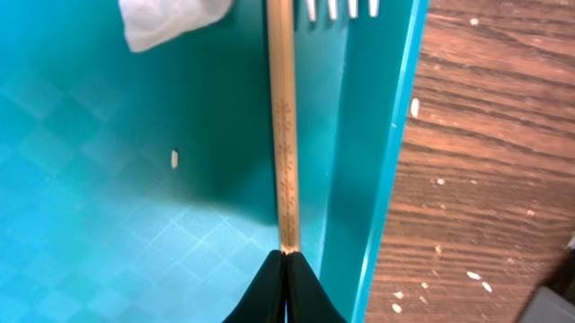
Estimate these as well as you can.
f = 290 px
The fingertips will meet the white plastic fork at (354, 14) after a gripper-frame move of 21 mm right, 75 mm up and 26 mm forward.
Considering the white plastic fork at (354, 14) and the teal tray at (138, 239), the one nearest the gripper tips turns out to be the teal tray.
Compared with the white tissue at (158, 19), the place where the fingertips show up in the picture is lower.
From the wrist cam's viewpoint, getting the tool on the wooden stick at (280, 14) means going up.
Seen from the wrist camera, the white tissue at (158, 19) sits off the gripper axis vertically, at 73 mm up.
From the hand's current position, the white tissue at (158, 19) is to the left.
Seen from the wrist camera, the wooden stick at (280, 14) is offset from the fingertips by 1 mm left.
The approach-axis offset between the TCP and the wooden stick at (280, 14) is 19 mm.
